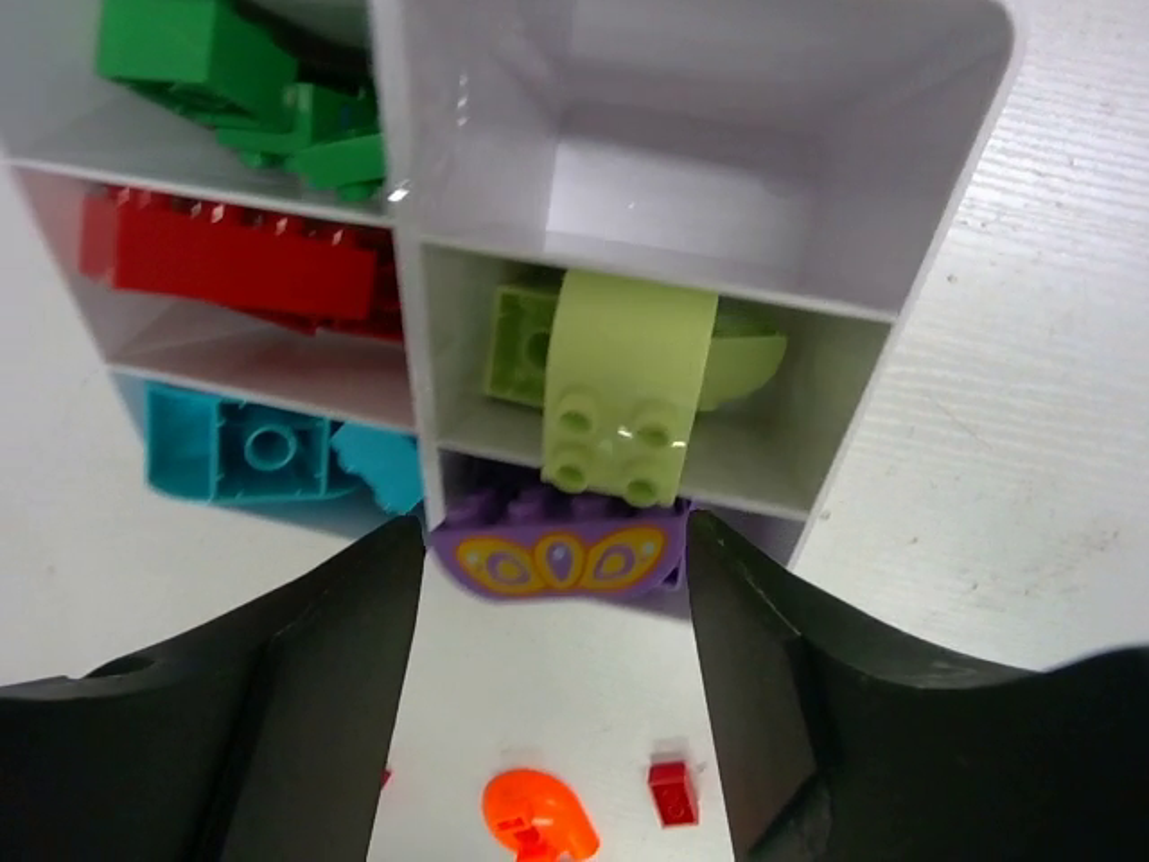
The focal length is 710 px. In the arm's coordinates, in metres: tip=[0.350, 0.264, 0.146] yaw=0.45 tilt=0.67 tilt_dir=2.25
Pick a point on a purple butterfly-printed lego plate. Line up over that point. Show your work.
Purple butterfly-printed lego plate: at (557, 564)
Going straight down, the gripper lands at: (574, 494)
Gap right in the picture ≈ -0.003 m
Gap up in the picture ≈ -0.016 m
Picture right, in the arm's axes = (cos(yaw), sin(yaw)) = (cos(0.45), sin(0.45)) = (0.900, 0.435)
Picture up, in the arm's axes = (-sin(yaw), cos(yaw)) = (-0.435, 0.900)
Move = gap right × picture right + gap up × picture up = -0.003 × (0.900, 0.435) + (-0.016) × (-0.435, 0.900) = (0.004, -0.016) m
Target = tip + move = (0.350, 0.264) + (0.004, -0.016) = (0.354, 0.248) m
Length of the move = √(0.004² + (-0.016)²) = 0.016 m
Lined up already (within 0.02 m)? 0.016 < 0.02, so yes
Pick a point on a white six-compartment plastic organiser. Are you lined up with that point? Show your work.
White six-compartment plastic organiser: at (410, 306)
Going straight down, the gripper lands at: (574, 494)
Gap right in the picture ≈ -0.031 m
Gap up in the picture ≈ 0.046 m
Picture right, in the arm's axes = (cos(yaw), sin(yaw)) = (cos(0.45), sin(0.45)) = (0.900, 0.435)
Picture up, in the arm's axes = (-sin(yaw), cos(yaw)) = (-0.435, 0.900)
Move = gap right × picture right + gap up × picture up = -0.031 × (0.900, 0.435) + 0.046 × (-0.435, 0.900) = (-0.048, 0.028) m
Target = tip + move = (0.350, 0.264) + (-0.048, 0.028) = (0.302, 0.292) m
Length of the move = √((-0.048)² + 0.028²) = 0.056 m
Lined up (within 0.02 m)? 0.056 ≥ 0.02, so no
